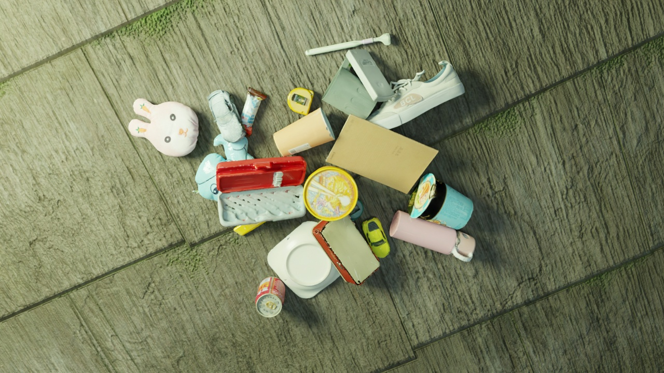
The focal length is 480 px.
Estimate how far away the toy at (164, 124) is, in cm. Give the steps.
Edges: (128, 127), (199, 127)
Real span across the line of sight ≈ 15.8 cm
Span in pixels = 199 - 128 = 71 px
Distance = focal length · real span / span in pixels = 480 · 15.8 / 71 = 106.8 cm
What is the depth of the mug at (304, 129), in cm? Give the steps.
Edges: (275, 144), (329, 122)
Real span across the line of sight ≈ 13.1 cm
Span in pixels = √((329 - 275)² + (144 - 122)²) = 58 px
Distance = focal length · real span / span in pixels = 480 · 13.1 / 58 = 108.4 cm
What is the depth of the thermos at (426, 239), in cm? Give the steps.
Edges: (391, 222), (474, 250)
Real span across the line of sight ≈ 20.8 cm
Span in pixels = √((474 - 391)² + (250 - 222)²) = 88 px
Distance = focal length · real span / span in pixels = 480 · 20.8 / 88 = 113.5 cm
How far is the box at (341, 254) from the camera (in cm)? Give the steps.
Edges: (320, 221), (363, 282)
Real span across the line of sight ≈ 17.4 cm
Span in pixels = √((363 - 320)² + (282 - 221)²) = 75 px
Distance = focal length · real span / span in pixels = 480 · 17.4 / 75 = 111.4 cm
